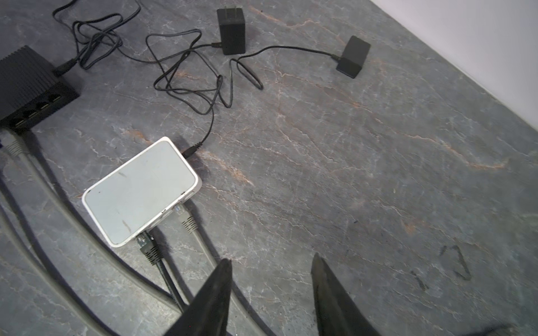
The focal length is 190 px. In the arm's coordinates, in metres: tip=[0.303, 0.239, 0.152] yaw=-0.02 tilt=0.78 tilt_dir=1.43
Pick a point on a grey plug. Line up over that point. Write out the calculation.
Grey plug: at (186, 219)
Going straight down, the gripper lands at: (256, 243)
Gap right in the picture: about -0.080 m
Gap up in the picture: about 0.026 m
Picture right, in the arm's axes = (cos(yaw), sin(yaw)) = (cos(-0.02), sin(-0.02)) = (1.000, -0.020)
Picture up, in the arm's axes = (-sin(yaw), cos(yaw)) = (0.020, 1.000)
Move = gap right * picture right + gap up * picture up = -0.080 * (1.000, -0.020) + 0.026 * (0.020, 1.000) = (-0.079, 0.028) m
Goal = tip + move = (0.303, 0.239) + (-0.079, 0.028) = (0.224, 0.267) m
Distance to move = sqrt((-0.079)^2 + 0.028^2) = 0.084 m
Lined up before the move (within 0.02 m)? 0.084 >= 0.02, so no
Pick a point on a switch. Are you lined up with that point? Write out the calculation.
Switch: at (139, 189)
Going straight down, the gripper lands at: (256, 243)
Gap right in the picture: about -0.130 m
Gap up in the picture: about 0.055 m
Picture right, in the arm's axes = (cos(yaw), sin(yaw)) = (cos(-0.02), sin(-0.02)) = (1.000, -0.020)
Picture up, in the arm's axes = (-sin(yaw), cos(yaw)) = (0.020, 1.000)
Move = gap right * picture right + gap up * picture up = -0.130 * (1.000, -0.020) + 0.055 * (0.020, 1.000) = (-0.129, 0.058) m
Goal = tip + move = (0.303, 0.239) + (-0.129, 0.058) = (0.174, 0.297) m
Distance to move = sqrt((-0.129)^2 + 0.058^2) = 0.141 m
Lined up (within 0.02 m)? 0.141 >= 0.02, so no
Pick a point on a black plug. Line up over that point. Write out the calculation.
Black plug: at (148, 245)
Going straight down, the gripper lands at: (256, 243)
Gap right in the picture: about -0.115 m
Gap up in the picture: about 0.001 m
Picture right, in the arm's axes = (cos(yaw), sin(yaw)) = (cos(-0.02), sin(-0.02)) = (1.000, -0.020)
Picture up, in the arm's axes = (-sin(yaw), cos(yaw)) = (0.020, 1.000)
Move = gap right * picture right + gap up * picture up = -0.115 * (1.000, -0.020) + 0.001 * (0.020, 1.000) = (-0.115, 0.003) m
Goal = tip + move = (0.303, 0.239) + (-0.115, 0.003) = (0.188, 0.242) m
Distance to move = sqrt((-0.115)^2 + 0.003^2) = 0.115 m
Lined up before the move (within 0.02 m)? 0.115 >= 0.02, so no
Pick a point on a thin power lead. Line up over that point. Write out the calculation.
Thin power lead: at (192, 150)
Going straight down, the gripper lands at: (256, 243)
Gap right in the picture: about -0.081 m
Gap up in the picture: about 0.102 m
Picture right, in the arm's axes = (cos(yaw), sin(yaw)) = (cos(-0.02), sin(-0.02)) = (1.000, -0.020)
Picture up, in the arm's axes = (-sin(yaw), cos(yaw)) = (0.020, 1.000)
Move = gap right * picture right + gap up * picture up = -0.081 * (1.000, -0.020) + 0.102 * (0.020, 1.000) = (-0.079, 0.104) m
Goal = tip + move = (0.303, 0.239) + (-0.079, 0.104) = (0.224, 0.343) m
Distance to move = sqrt((-0.079)^2 + 0.104^2) = 0.131 m
Lined up before the move (within 0.02 m)? 0.131 >= 0.02, so no
